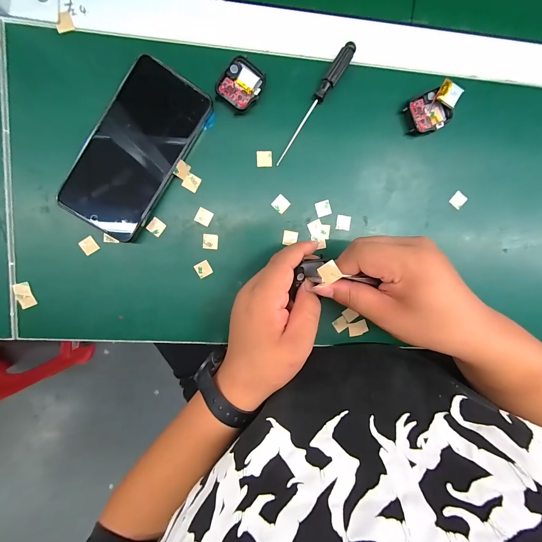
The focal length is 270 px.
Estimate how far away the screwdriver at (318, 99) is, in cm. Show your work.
Edge pixels: (353, 43), (276, 164)
True size across the line of sight ≈ 14.4 cm
Size in pixels = √((353 − 276)² + (164 − 43)²) = 143 px
Distance = focal length × true size ÷ size in pixels = 270 × 14.4 ÷ 143 = 27.2 cm
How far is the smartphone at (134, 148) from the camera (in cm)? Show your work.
Edge pixels: (180, 76), (90, 224)
True size across the line of sight ≈ 16.6 cm
Size in pixels = √((180 − 90)² + (224 − 76)²) = 173 px
Distance = focal length × true size ÷ size in pixels = 270 × 16.6 ÷ 173 = 25.9 cm
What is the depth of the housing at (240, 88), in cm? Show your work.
Edge pixels: (255, 66), (226, 103)
True size across the line of sight ≈ 4.5 cm
Size in pixels = √((255 − 226)² + (103 − 66)²) = 47 px
Distance = focal length × true size ÷ size in pixels = 270 × 4.5 ÷ 47 = 25.9 cm
